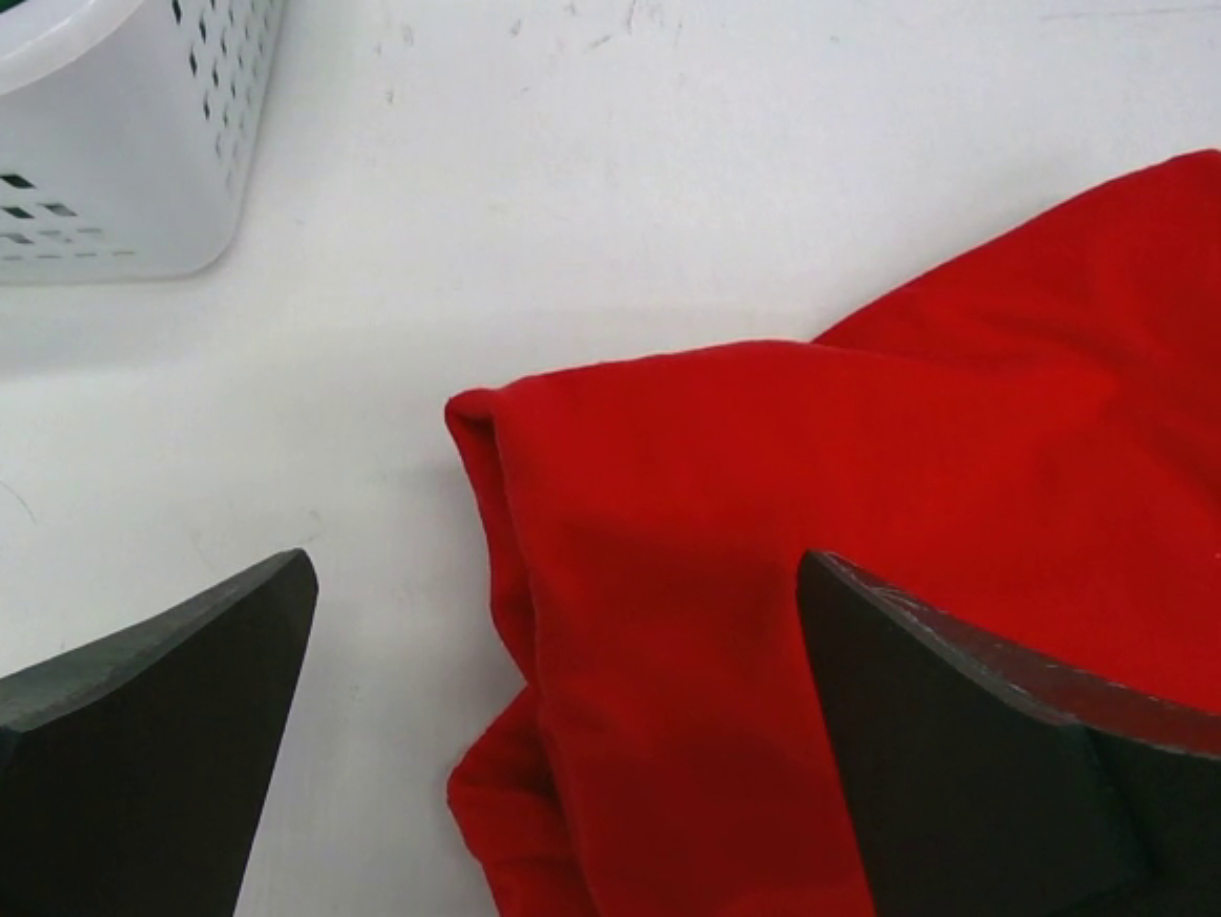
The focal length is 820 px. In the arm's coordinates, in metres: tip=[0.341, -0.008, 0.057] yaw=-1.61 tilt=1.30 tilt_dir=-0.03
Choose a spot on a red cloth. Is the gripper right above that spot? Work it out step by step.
Red cloth: pixel (1003, 437)
Going straight down, the gripper lands at: (544, 586)
Gap right in the picture ≈ 0.100 m
Gap up in the picture ≈ 0.034 m
Picture right, in the arm's axes = (cos(yaw), sin(yaw)) = (cos(-1.61), sin(-1.61)) = (-0.039, -0.999)
Picture up, in the arm's axes = (-sin(yaw), cos(yaw)) = (0.999, -0.039)
Move = gap right * picture right + gap up * picture up = 0.100 * (-0.039, -0.999) + 0.034 * (0.999, -0.039) = (0.030, -0.101) m
Goal = tip + move = (0.341, -0.008) + (0.030, -0.101) = (0.371, -0.109) m
Distance to move = sqrt(0.030^2 + (-0.101)^2) = 0.105 m
Lined up (within 0.02 m)? 0.105 >= 0.02, so no
